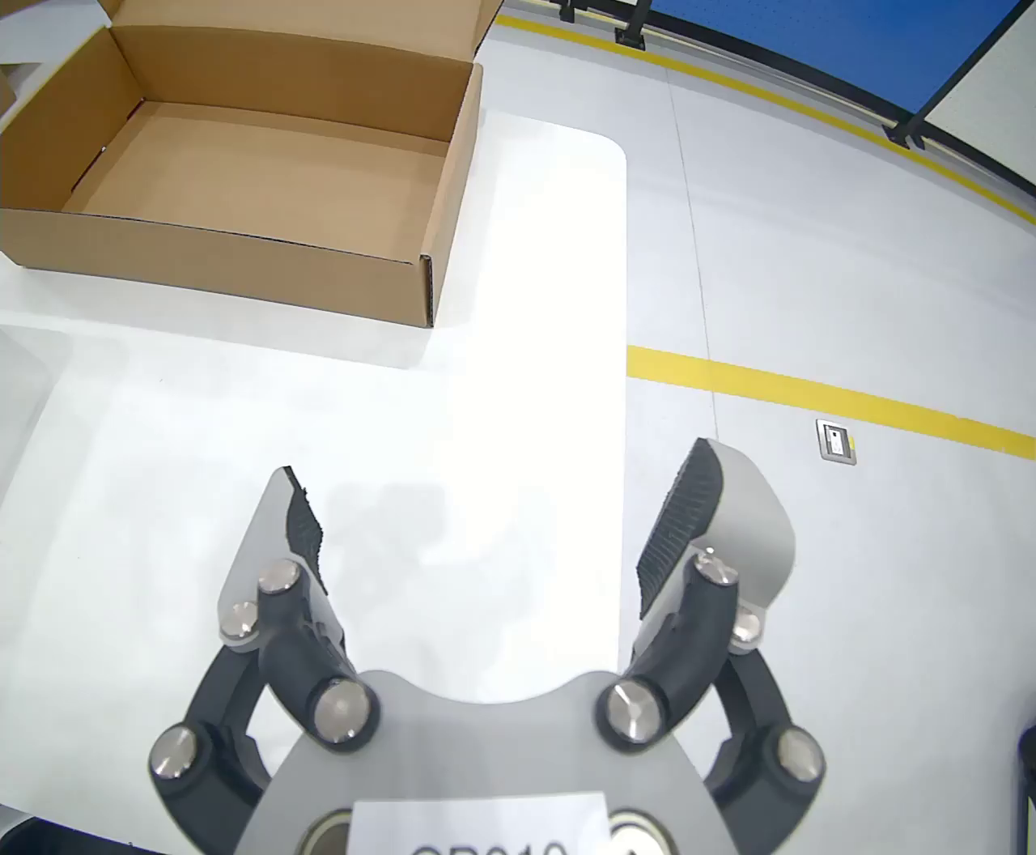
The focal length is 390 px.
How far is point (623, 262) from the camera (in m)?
0.325
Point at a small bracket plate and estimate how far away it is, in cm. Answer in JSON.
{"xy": [836, 440], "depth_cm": 93.0}
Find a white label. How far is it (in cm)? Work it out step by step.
Position in the image: (570, 823)
Edge pixels: (350, 823), (608, 823)
Apparent span = 608 − 350 = 258 px
True span ≈ 3.2 cm
Depth = focal length × true span ÷ apparent span = 390 × 3.2 ÷ 258 = 4.8 cm
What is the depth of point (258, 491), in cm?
23.2
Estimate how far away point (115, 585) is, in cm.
20.5
